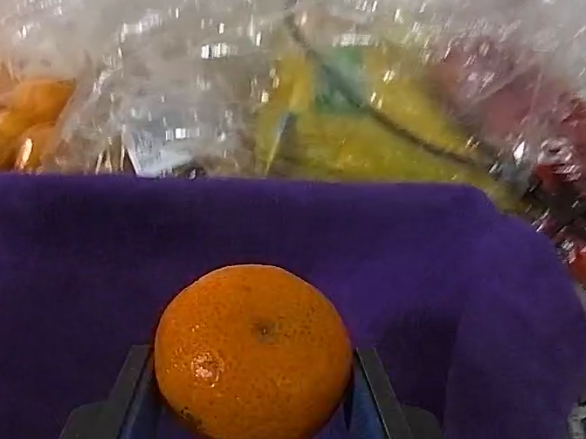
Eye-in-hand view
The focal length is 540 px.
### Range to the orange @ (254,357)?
About 4 in.

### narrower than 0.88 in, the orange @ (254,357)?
No.

